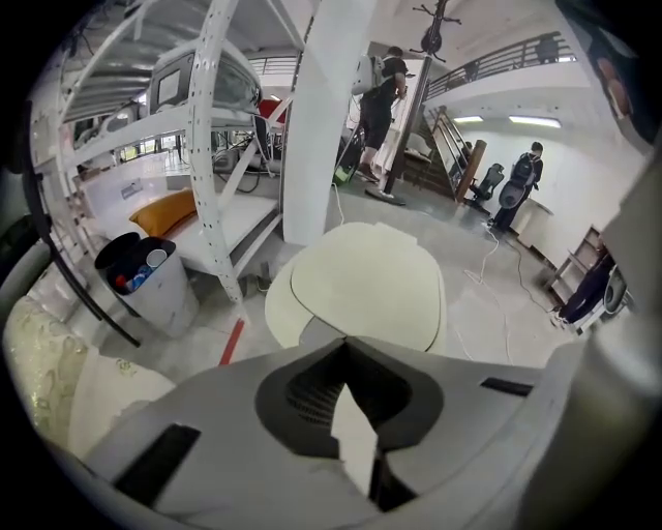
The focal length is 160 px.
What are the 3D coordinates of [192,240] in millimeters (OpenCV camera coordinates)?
(-488, -72, 417)

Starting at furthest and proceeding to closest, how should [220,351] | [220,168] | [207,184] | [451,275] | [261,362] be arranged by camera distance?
1. [451,275]
2. [220,168]
3. [220,351]
4. [207,184]
5. [261,362]

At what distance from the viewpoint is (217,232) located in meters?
0.32

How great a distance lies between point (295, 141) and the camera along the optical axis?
20.02 inches

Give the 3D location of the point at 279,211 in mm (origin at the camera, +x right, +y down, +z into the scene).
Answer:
(-314, -278, 810)

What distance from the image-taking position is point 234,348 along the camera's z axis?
363 millimetres

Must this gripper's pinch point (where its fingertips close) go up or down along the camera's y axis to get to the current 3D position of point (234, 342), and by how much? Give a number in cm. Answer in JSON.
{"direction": "down", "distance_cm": 17.8}

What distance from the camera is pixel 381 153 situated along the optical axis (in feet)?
6.95

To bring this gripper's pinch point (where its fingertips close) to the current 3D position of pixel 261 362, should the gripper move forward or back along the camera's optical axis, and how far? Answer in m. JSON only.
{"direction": "back", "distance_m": 0.039}

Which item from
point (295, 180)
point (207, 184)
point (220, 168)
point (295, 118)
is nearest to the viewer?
point (207, 184)

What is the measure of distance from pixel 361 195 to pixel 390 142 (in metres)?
1.82

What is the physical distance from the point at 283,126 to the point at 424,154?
6.725 ft

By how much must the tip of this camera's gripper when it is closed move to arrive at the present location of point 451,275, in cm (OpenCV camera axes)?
(73.5, 3.7, 77.1)

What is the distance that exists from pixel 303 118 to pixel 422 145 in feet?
6.82

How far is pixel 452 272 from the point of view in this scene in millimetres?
910

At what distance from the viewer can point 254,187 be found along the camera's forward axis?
0.77 m

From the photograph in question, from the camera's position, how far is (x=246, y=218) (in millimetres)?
590

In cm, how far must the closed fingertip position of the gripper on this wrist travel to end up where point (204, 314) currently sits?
54.9

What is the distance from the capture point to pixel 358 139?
74.4 centimetres

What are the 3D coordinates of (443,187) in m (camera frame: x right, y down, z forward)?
(1.940, -1.355, 2.376)

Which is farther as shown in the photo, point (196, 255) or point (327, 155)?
point (327, 155)

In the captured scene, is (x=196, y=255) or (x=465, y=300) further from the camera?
(x=465, y=300)

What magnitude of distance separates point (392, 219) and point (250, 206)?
2.484ft

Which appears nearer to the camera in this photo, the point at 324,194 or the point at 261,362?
the point at 261,362

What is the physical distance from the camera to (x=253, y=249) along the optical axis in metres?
0.55

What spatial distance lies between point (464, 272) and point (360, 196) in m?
0.92

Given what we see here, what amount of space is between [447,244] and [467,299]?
0.40 metres
